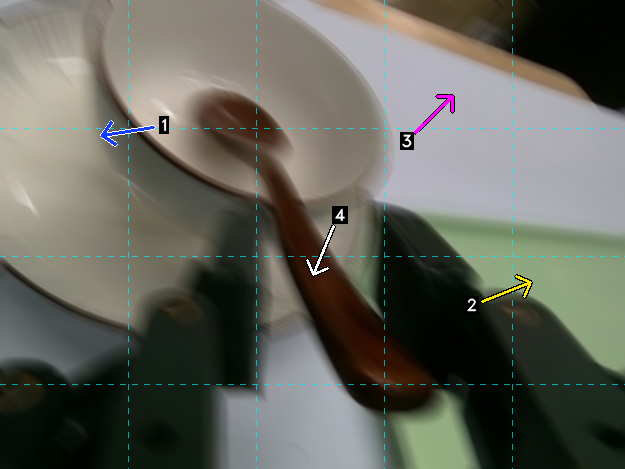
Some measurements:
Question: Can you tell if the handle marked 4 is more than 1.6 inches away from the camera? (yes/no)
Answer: Yes.

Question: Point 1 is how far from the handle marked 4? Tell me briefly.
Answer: Around 3.9 inches, point to point.

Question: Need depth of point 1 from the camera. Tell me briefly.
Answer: It's 5.5 inches away.

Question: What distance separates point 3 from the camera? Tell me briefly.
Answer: 16.1 inches, roughly.

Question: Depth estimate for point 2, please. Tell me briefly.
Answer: The depth is 11.9 inches.

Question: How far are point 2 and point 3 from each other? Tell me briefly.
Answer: Best guess: 7.7 inches.

